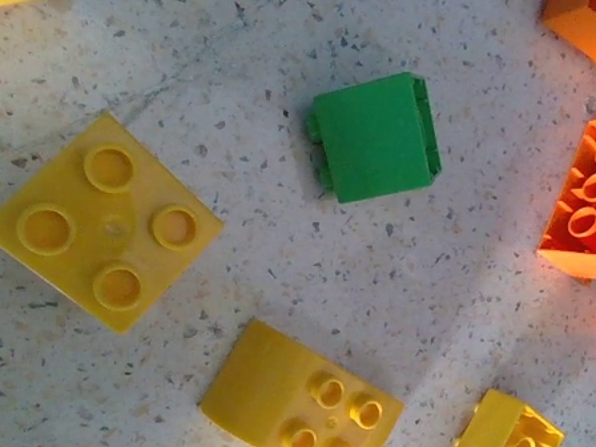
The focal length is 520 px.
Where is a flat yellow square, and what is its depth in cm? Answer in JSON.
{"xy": [100, 221], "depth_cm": 9.8}
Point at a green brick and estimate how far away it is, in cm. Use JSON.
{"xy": [374, 137], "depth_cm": 14.5}
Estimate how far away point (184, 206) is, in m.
0.10
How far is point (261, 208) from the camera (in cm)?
15.5
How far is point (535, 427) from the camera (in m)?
0.20
